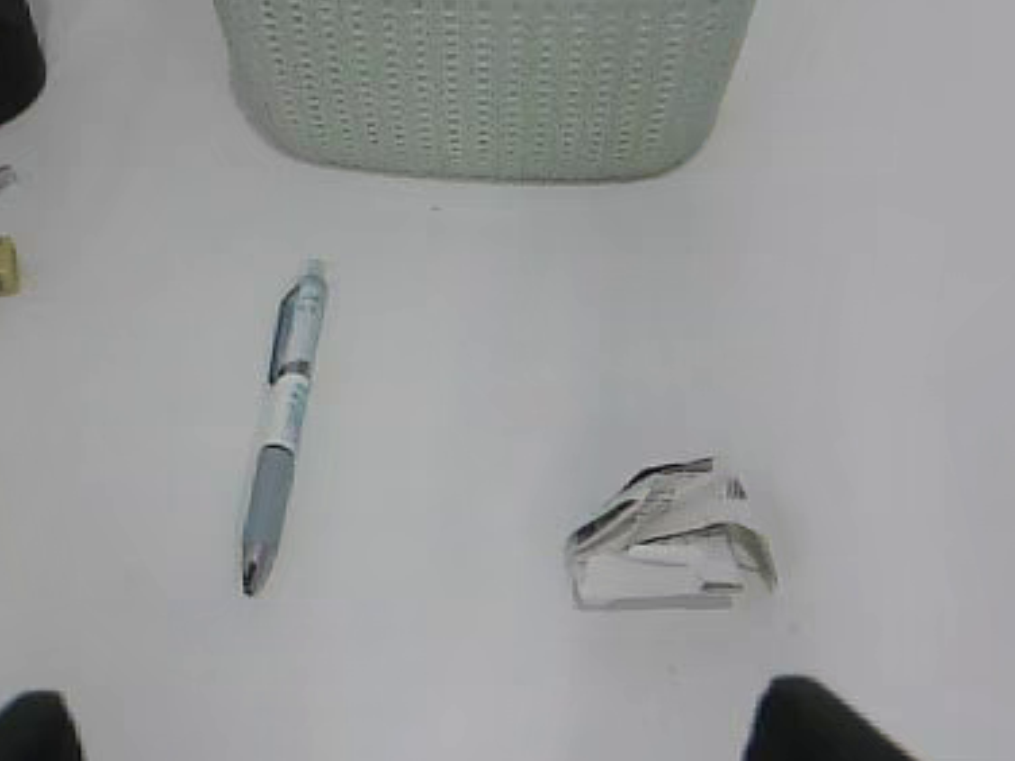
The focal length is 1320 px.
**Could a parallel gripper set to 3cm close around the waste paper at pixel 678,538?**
No

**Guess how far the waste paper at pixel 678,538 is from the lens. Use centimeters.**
40.4cm

